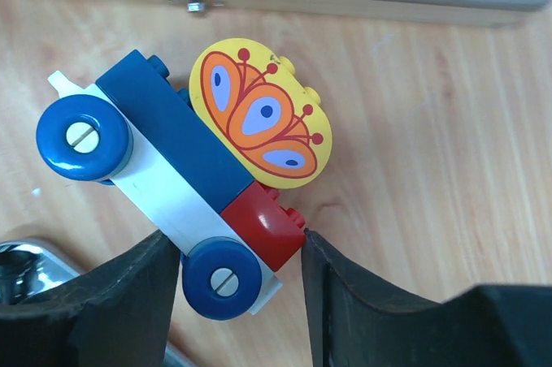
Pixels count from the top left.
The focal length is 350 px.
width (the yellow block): 4 cm
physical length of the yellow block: 6 cm
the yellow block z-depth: 13 cm
